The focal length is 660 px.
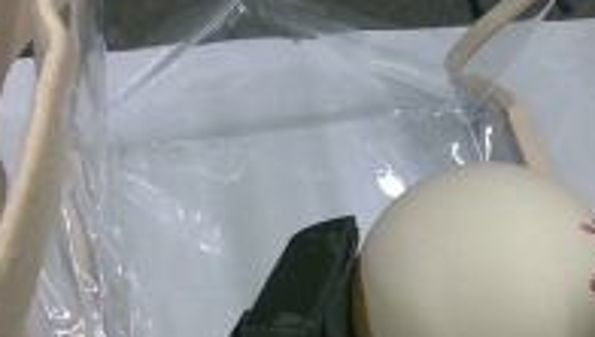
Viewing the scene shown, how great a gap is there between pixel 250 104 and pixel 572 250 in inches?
12.00

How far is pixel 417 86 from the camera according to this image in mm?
386

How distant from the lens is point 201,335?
0.320 metres

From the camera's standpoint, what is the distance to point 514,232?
8.3 centimetres

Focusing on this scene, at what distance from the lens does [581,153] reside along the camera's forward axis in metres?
0.372

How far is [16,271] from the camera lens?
11.5 cm

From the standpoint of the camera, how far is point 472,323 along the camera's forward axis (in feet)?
0.259

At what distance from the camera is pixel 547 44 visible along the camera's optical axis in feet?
1.333

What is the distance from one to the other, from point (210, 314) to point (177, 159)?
0.085m

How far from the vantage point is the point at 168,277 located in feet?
1.092

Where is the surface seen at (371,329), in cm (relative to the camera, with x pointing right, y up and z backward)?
(1.0, -2.2, -8.7)

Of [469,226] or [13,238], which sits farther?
[13,238]

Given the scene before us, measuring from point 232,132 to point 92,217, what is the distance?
0.267ft

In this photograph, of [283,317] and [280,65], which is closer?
[283,317]

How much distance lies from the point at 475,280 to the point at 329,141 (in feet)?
0.955

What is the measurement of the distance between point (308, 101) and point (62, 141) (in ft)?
0.836

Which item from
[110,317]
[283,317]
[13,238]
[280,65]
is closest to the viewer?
[283,317]

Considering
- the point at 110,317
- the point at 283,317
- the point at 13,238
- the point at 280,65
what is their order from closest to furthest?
the point at 283,317 < the point at 13,238 < the point at 110,317 < the point at 280,65

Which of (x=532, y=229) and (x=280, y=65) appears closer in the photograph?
(x=532, y=229)

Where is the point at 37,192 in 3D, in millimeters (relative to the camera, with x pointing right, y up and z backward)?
(-43, -5, -122)

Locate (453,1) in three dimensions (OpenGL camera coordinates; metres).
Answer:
(0.305, 0.323, -1.278)

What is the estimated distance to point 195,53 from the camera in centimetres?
39.1

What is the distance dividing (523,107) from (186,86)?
0.190 m
